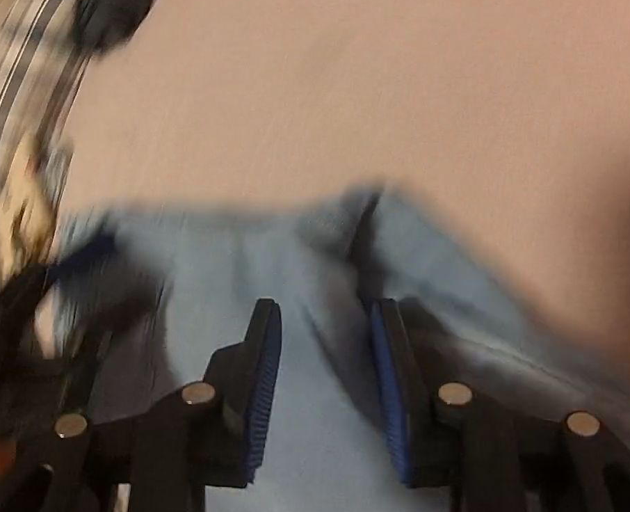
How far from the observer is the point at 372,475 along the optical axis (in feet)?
0.42

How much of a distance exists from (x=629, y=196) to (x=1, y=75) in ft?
2.54

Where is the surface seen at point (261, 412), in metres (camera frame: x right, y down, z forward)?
(-0.011, 0.033, 0.086)

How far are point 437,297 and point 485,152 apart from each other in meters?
0.05

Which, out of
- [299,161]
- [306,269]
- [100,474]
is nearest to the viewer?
[100,474]

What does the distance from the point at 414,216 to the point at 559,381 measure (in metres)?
0.07

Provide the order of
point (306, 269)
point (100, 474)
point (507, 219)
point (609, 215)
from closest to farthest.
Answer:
point (100, 474) → point (609, 215) → point (507, 219) → point (306, 269)

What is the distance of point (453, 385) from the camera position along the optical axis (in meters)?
0.08

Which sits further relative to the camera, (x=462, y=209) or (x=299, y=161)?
(x=299, y=161)

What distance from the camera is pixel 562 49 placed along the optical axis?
112 millimetres

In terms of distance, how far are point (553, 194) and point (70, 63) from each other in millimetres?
619

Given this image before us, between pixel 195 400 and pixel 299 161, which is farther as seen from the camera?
pixel 299 161

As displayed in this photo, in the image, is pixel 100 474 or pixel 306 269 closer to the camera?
pixel 100 474

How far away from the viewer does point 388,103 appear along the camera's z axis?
0.16 meters

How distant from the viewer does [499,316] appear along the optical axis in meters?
0.11

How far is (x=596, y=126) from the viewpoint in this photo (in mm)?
102

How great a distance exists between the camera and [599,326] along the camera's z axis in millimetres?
95

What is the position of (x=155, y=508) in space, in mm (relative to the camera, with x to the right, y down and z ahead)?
(-24, 39, 55)

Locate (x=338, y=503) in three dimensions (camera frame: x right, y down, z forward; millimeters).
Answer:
(7, 84, 129)

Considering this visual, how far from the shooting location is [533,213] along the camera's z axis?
11.6 cm

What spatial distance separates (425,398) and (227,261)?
10.9 centimetres

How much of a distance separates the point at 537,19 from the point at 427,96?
2.02 inches

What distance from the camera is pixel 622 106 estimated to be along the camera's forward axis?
96 mm
